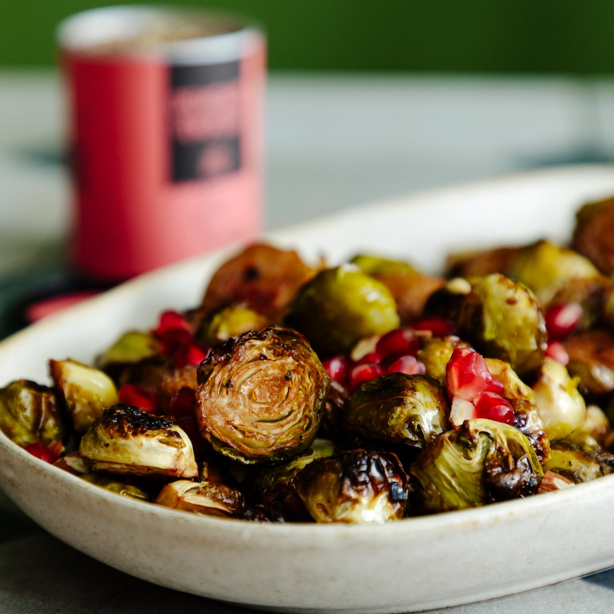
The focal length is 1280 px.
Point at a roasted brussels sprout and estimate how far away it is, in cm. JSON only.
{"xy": [261, 395], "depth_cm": 29.3}
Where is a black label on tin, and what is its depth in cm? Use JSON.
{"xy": [205, 120], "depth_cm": 44.2}
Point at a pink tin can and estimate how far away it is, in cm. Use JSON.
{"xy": [163, 135], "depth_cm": 44.4}
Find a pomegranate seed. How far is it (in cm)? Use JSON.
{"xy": [466, 374], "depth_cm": 29.2}
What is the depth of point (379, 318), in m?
0.334
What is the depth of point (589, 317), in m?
0.363
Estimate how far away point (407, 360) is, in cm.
30.8
